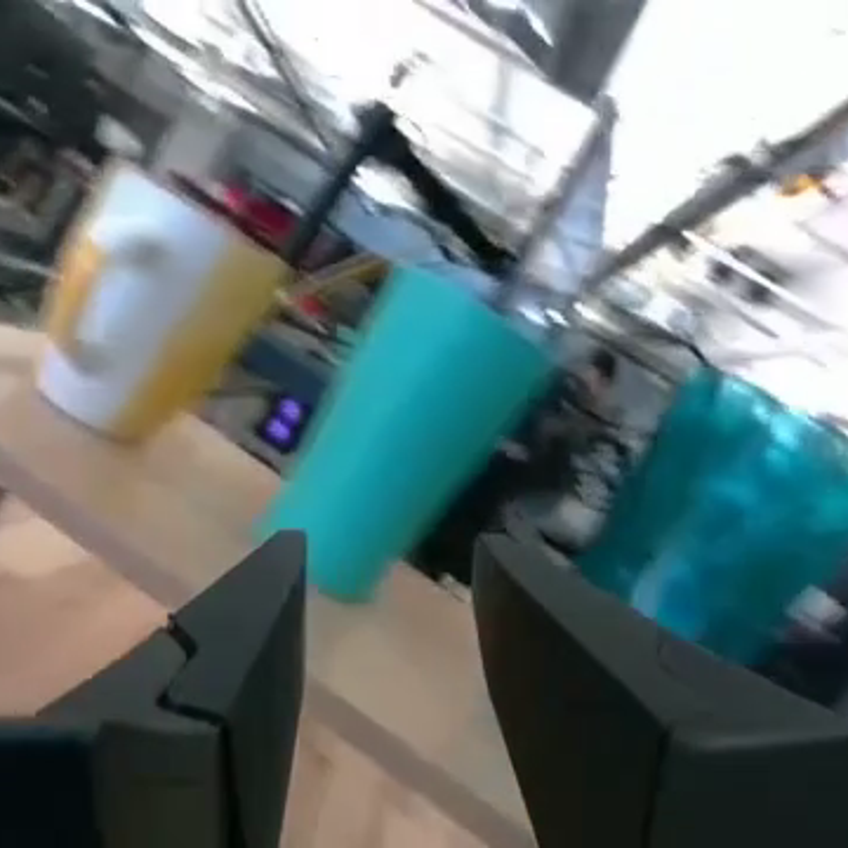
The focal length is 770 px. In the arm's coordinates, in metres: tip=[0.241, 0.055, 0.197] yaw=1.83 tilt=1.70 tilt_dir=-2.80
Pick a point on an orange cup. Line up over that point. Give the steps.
Orange cup: pixel (142, 297)
Spot straight below the gripper: below the image
Gap right in the image ≈ -0.089 m
Gap up in the image ≈ 0.203 m
Image right, in the arm's axes = (cos(yaw), sin(yaw)) = (cos(1.83), sin(1.83)) = (-0.256, 0.967)
Image up, in the arm's axes = (-sin(yaw), cos(yaw)) = (-0.967, -0.256)
Move = gap right × image right + gap up × image up = -0.089 × (-0.256, 0.967) + 0.203 × (-0.967, -0.256) = (-0.174, -0.138) m
New position = tip + move = (0.241, 0.055) + (-0.174, -0.138) = (0.067, -0.083) m
Distance to move = √((-0.174)² + (-0.138)²) = 0.222 m
Already lined up (within 0.02 m)? 0.222 ≥ 0.02, so no
